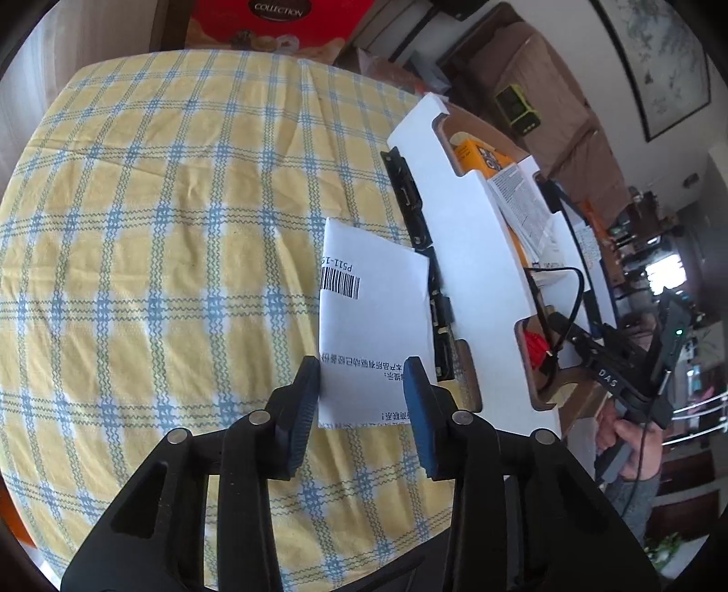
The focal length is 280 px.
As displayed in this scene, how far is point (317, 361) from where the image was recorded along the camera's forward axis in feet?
0.402

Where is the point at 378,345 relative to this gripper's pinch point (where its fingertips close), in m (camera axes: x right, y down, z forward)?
(0.009, -0.009, 0.009)

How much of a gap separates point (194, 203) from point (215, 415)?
0.104m

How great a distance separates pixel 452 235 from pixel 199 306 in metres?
0.148

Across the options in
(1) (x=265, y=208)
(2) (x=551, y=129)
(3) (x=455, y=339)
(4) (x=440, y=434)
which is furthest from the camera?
(2) (x=551, y=129)

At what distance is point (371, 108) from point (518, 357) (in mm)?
241

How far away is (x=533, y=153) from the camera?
0.838 m

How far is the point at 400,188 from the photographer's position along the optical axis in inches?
7.84

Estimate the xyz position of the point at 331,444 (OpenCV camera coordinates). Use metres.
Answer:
(-0.014, 0.071, 0.120)

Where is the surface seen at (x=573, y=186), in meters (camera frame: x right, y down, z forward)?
(1.130, -0.575, 1.105)

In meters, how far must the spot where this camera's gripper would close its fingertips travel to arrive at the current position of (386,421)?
0.032

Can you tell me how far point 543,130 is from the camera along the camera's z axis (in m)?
0.773

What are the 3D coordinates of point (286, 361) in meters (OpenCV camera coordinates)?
(-0.034, 0.031, 0.123)

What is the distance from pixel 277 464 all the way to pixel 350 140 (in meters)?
0.210

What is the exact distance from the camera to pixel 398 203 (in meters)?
0.197

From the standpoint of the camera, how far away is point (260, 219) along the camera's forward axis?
137 millimetres

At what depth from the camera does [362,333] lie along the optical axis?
0.138 m

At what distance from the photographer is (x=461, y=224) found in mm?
162

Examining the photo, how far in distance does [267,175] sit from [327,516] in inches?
7.32

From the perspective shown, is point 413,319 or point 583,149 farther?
point 583,149

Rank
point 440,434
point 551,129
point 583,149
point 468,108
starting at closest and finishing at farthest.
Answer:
point 440,434 < point 468,108 < point 551,129 < point 583,149

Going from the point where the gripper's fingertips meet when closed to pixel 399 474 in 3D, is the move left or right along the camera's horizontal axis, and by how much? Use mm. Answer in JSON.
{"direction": "right", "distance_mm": 21}

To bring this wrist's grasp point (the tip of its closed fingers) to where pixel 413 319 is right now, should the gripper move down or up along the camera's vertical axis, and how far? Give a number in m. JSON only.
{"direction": "up", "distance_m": 0.020}

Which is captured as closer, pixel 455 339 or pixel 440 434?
pixel 440 434

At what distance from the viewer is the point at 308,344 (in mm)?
131

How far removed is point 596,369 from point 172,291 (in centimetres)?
30.5

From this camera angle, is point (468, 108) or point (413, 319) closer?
point (413, 319)
